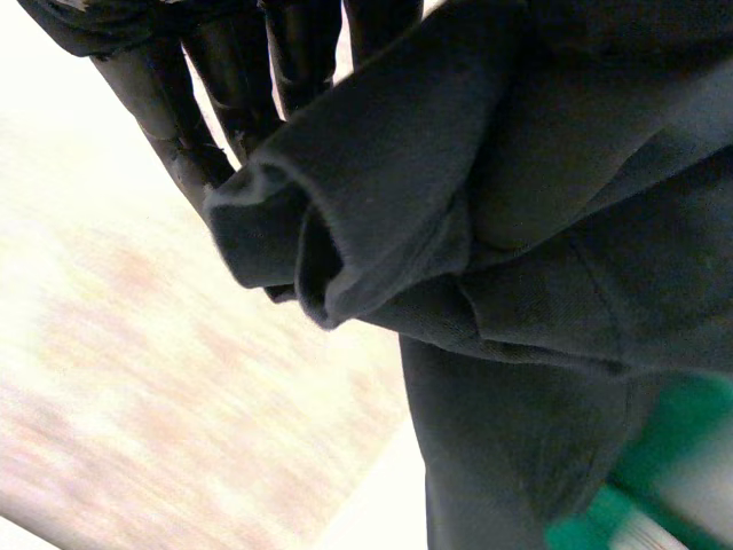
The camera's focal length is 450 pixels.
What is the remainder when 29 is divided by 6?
The remainder is 5

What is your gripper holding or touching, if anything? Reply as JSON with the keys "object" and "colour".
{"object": "fabric", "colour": "black or dark grey"}

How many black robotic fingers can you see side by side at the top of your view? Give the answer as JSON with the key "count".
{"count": 4}

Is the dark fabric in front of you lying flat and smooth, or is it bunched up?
The dark fabric is bunched up and folded over itself.

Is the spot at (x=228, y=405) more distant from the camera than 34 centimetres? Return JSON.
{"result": true}

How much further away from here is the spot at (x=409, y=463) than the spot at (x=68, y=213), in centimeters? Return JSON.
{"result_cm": 8.7}

